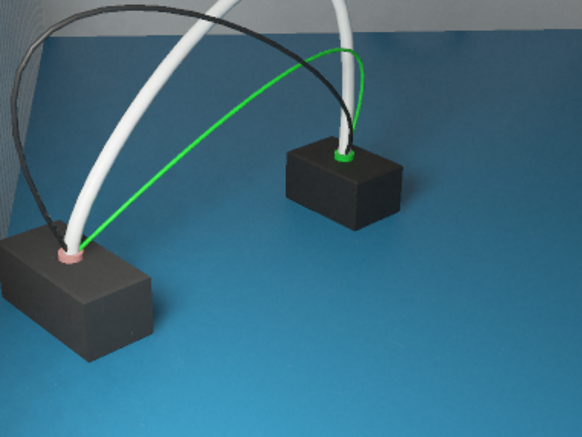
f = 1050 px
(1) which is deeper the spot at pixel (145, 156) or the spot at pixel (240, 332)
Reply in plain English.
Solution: Ranking the spot at pixel (145, 156) and the spot at pixel (240, 332) by depth, the farther comes out as the spot at pixel (145, 156).
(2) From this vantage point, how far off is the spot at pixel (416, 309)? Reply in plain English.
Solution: The depth of the spot at pixel (416, 309) is 854mm.
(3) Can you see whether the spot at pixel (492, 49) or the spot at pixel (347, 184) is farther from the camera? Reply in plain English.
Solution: Checking the spot at pixel (492, 49) against the spot at pixel (347, 184), the farther from the camera turns out to be the spot at pixel (492, 49).
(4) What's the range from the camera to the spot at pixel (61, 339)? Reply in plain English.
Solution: From the look of it, the spot at pixel (61, 339) is 800mm from the camera.
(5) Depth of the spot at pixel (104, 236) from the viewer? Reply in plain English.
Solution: From the look of it, the spot at pixel (104, 236) is 956mm from the camera.
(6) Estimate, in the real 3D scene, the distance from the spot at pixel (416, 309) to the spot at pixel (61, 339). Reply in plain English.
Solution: Taking depth into account, the spot at pixel (416, 309) and the spot at pixel (61, 339) are 280mm apart.
